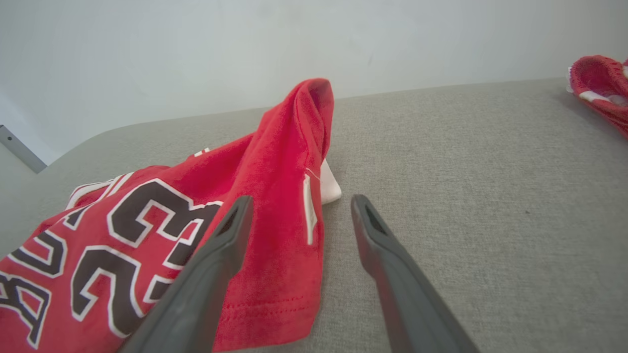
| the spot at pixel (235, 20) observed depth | 43.5 centimetres |
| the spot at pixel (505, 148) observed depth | 18.8 centimetres |
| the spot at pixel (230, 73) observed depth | 50.3 centimetres |
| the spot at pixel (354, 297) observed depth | 13.0 centimetres |
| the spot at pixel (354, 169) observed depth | 20.1 centimetres |
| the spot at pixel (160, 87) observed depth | 55.9 centimetres |
